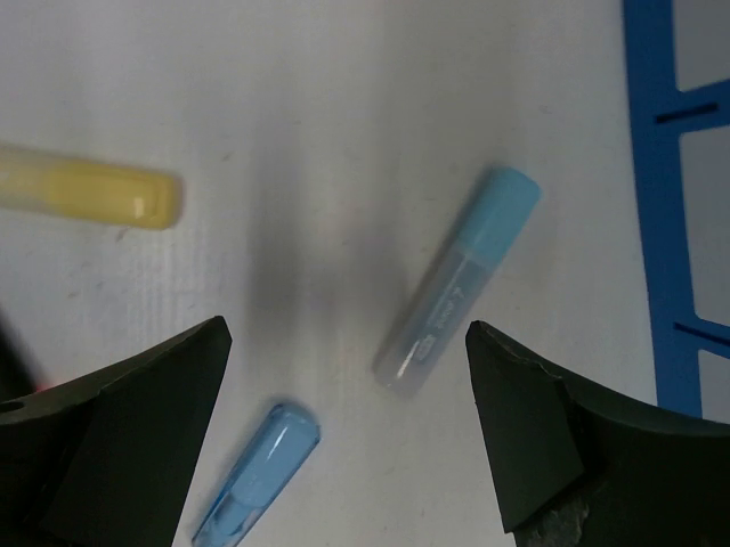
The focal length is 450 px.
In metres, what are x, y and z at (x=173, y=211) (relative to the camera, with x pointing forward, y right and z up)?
(0.191, -0.082, 0.030)

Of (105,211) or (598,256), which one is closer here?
(105,211)

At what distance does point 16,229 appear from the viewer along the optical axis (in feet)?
0.610

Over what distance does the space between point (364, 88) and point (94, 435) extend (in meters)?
0.173

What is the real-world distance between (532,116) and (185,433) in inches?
7.88

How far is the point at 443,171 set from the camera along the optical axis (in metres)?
0.211

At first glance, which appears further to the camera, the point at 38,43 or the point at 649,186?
the point at 649,186

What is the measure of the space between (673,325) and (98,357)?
0.938ft

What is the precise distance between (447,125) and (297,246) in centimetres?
9.0

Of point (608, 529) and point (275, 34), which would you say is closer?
point (608, 529)

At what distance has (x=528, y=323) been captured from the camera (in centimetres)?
23.2

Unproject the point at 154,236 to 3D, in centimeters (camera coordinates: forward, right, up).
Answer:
(19.5, -9.3, 1.9)

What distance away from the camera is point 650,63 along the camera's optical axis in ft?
0.695

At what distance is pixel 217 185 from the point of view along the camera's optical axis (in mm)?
196

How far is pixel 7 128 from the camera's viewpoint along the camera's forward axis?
179 millimetres

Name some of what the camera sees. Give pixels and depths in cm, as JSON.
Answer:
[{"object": "smaller blue marker", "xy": [258, 474], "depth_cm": 20.9}, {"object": "light blue highlighter", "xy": [456, 279], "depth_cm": 21.8}]

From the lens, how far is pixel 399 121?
20.4 centimetres

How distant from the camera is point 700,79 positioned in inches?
7.50
